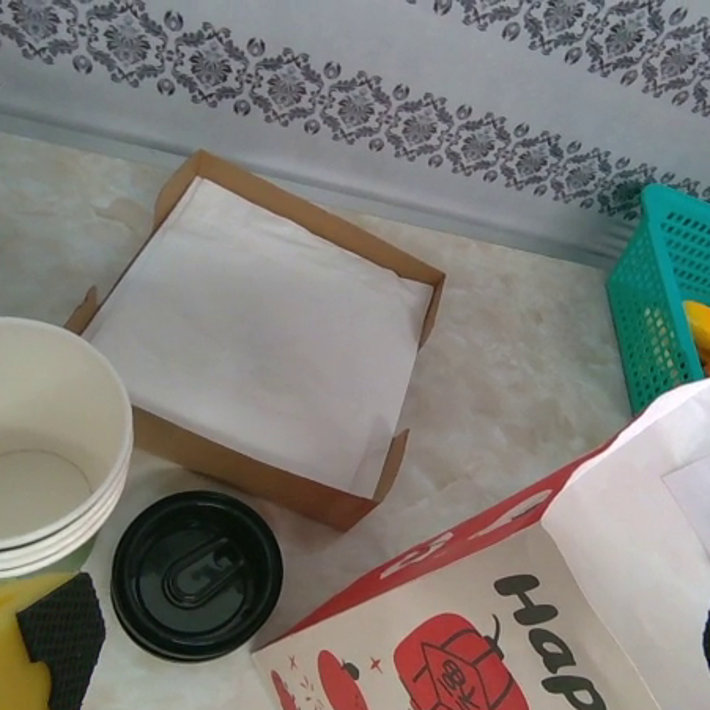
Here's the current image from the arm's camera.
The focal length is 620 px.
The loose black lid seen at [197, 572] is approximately 3.5 in in width.
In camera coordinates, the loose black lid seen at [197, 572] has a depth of 13.7 in.
